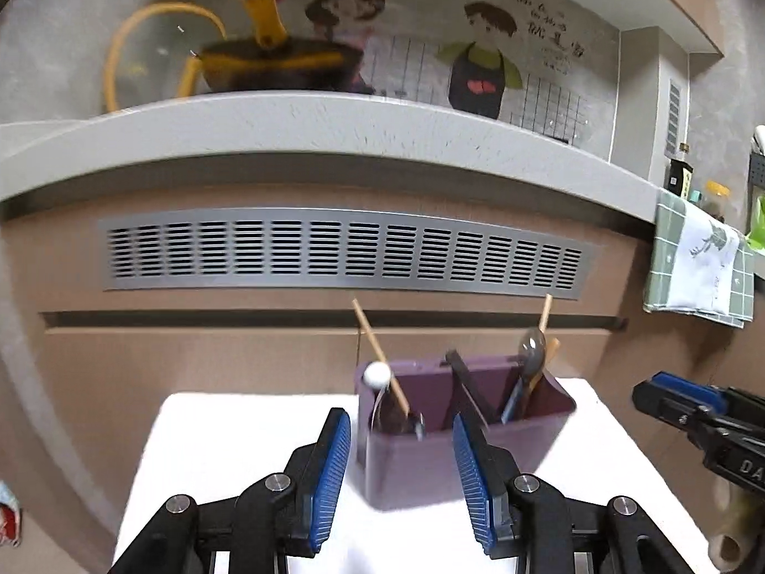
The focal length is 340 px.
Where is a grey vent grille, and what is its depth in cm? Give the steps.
Position in the image: (344, 254)
Endpoints: (344, 287), (346, 210)
Size in the image = √((346 - 344)² + (287 - 210)²) = 77 px
Actual size ≈ 7.8 cm
Distance = focal length · actual size / size in the image = 340 · 7.8 / 77 = 34.4 cm
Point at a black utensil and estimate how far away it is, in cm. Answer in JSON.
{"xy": [462, 375], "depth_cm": 29.9}
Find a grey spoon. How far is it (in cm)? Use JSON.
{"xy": [532, 348], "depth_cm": 31.6}
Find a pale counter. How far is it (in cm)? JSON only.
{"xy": [288, 126], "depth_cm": 23.8}
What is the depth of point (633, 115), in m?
0.760
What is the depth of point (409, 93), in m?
0.726
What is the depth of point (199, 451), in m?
0.288
